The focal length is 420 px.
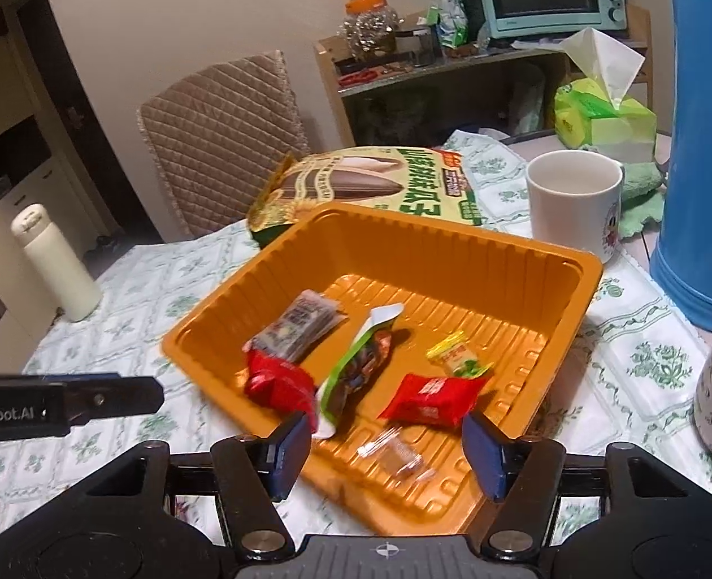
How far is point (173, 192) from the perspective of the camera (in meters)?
1.10

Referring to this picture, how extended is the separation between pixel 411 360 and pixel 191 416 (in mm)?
195

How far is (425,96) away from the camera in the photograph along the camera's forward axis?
49.26 inches

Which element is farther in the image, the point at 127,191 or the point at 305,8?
the point at 127,191

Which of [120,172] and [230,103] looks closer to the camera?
[230,103]

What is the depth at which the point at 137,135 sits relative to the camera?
1.21 metres

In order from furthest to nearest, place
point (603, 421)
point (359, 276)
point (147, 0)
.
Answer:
point (147, 0) → point (359, 276) → point (603, 421)

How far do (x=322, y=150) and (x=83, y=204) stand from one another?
7.678 ft

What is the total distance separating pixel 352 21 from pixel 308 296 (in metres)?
0.94

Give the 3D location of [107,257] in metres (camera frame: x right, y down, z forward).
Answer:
(-1.760, -0.250, 2.626)

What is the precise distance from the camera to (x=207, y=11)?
1.02 metres

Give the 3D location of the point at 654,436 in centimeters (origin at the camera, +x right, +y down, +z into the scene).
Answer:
(18.4, 8.9, 20.3)

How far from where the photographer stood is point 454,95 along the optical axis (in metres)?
1.25

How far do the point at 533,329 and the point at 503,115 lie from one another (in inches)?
45.82

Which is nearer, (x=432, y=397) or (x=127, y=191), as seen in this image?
(x=432, y=397)

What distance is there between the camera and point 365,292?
1.289 feet

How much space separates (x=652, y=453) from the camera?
0.641 feet

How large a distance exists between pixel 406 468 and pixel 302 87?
48.91 inches

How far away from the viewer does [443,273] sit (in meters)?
0.34

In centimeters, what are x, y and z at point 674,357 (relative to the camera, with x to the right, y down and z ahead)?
(22.7, 4.5, 23.8)

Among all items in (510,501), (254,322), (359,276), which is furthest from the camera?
(359,276)

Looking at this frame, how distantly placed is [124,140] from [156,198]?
0.24 metres

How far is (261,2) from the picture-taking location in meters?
1.03
